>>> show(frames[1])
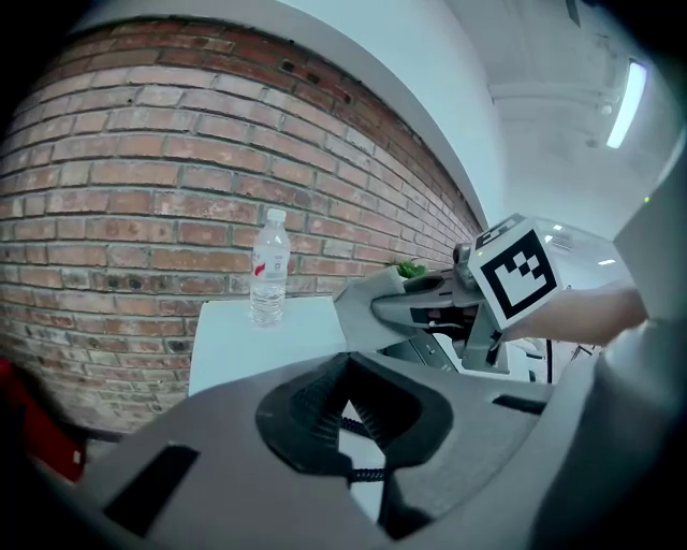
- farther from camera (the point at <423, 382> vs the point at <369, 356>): point at <369, 356>
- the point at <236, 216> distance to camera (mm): 313
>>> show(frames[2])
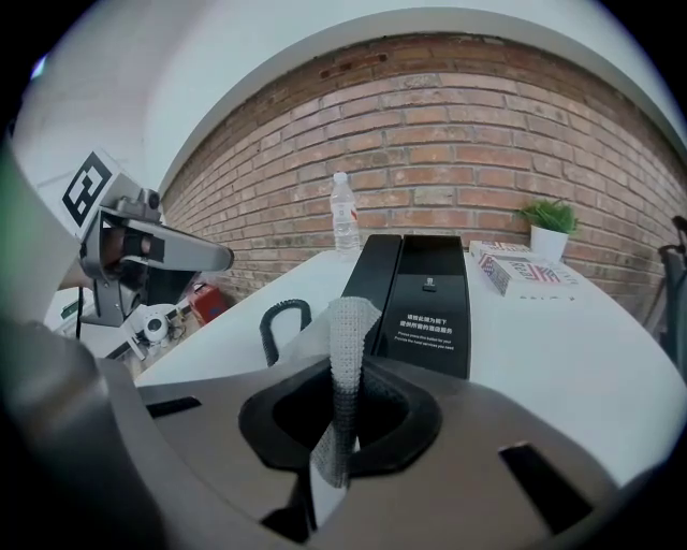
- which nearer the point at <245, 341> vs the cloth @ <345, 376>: cloth @ <345, 376>
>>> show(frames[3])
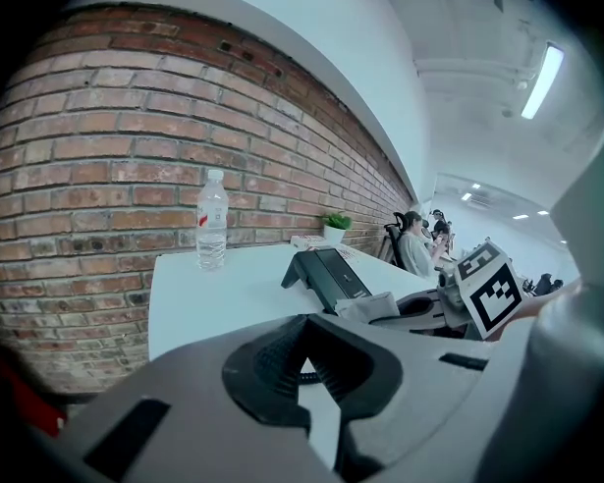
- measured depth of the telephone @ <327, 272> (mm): 268
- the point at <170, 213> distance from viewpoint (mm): 313
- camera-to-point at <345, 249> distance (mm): 643
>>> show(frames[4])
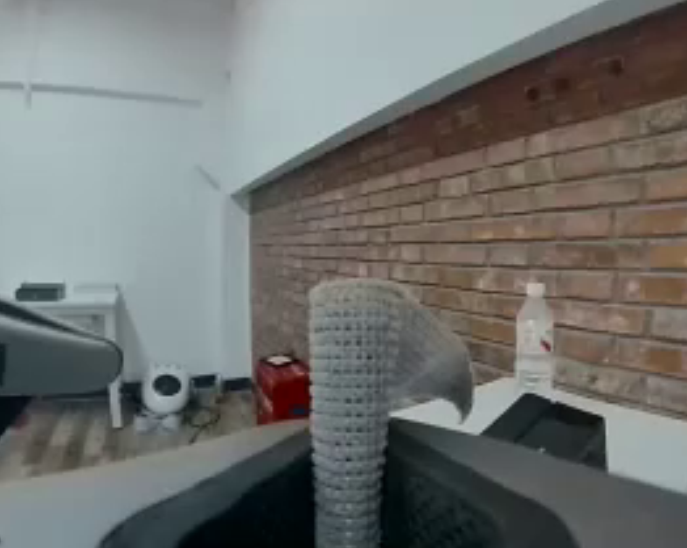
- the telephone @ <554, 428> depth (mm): 425
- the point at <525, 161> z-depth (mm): 798
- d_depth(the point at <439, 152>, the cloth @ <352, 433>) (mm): 960
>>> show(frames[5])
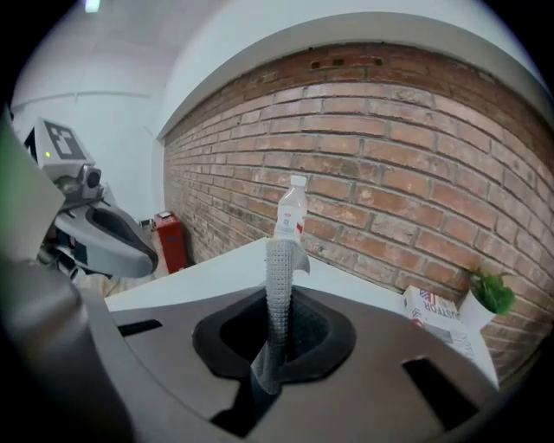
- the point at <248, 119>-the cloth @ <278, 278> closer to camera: cloth @ <278, 278>
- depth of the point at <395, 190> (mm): 243
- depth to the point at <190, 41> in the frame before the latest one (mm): 2599
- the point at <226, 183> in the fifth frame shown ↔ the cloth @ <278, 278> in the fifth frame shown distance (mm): 612
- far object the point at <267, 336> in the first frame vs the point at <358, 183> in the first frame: point at <358, 183> in the first frame
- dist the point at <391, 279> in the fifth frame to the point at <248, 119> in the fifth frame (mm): 743
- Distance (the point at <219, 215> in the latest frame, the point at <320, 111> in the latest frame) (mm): 648
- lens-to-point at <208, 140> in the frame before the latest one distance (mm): 2749
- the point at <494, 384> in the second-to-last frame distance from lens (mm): 830
